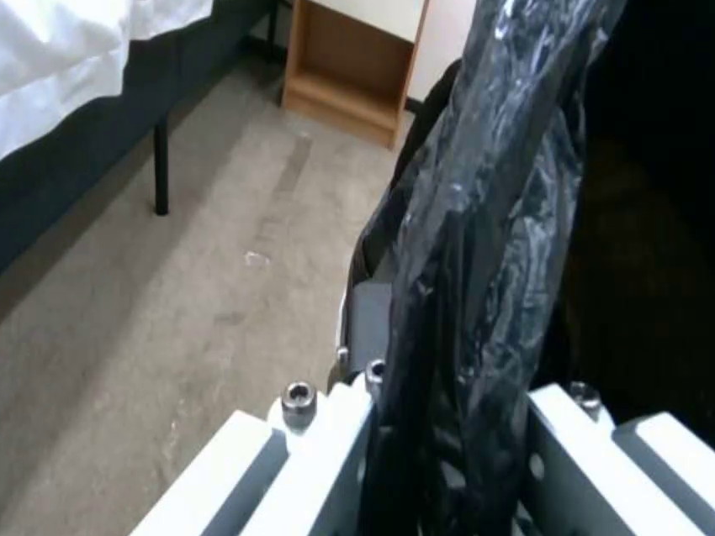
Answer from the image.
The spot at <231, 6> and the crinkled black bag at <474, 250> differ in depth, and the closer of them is the crinkled black bag at <474, 250>.
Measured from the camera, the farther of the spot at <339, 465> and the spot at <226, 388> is the spot at <226, 388>.
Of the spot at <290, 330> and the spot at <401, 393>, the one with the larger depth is the spot at <290, 330>.
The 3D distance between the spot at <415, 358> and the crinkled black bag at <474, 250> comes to 0.8 in.
